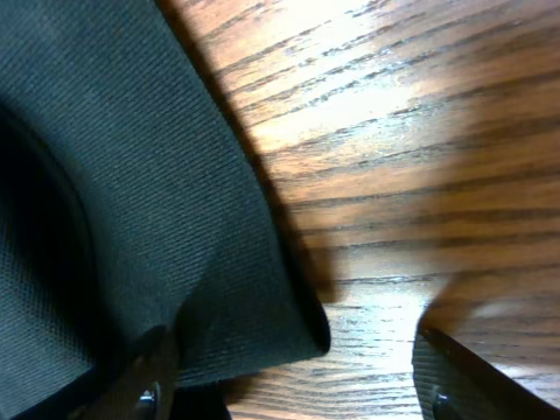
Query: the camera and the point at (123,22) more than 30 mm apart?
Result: Yes
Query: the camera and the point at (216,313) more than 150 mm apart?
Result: No
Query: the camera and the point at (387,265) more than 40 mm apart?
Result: Yes
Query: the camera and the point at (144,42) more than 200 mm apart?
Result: No
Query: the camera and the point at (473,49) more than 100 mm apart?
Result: No
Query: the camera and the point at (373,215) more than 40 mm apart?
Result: Yes
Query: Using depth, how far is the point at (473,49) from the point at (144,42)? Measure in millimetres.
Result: 67
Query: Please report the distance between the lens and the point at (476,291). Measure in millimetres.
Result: 84
